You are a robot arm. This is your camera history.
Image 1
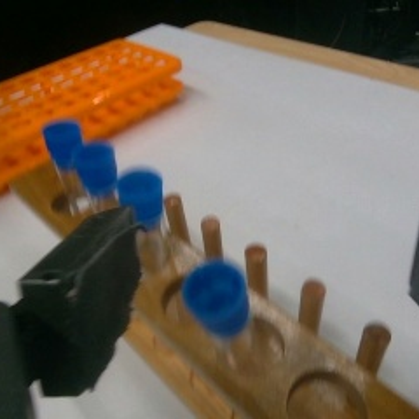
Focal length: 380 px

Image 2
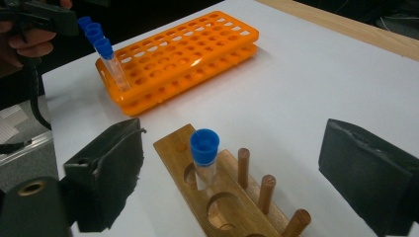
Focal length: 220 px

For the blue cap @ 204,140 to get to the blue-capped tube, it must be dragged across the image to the left.
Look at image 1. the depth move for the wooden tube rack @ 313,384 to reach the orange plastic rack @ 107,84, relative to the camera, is farther
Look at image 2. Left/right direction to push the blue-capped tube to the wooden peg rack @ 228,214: right.
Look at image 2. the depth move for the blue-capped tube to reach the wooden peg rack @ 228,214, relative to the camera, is closer
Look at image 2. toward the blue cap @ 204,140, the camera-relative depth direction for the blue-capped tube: closer
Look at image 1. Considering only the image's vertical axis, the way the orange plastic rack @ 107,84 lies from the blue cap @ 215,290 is up.
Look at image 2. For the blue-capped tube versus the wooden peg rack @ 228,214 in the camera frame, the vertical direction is up.
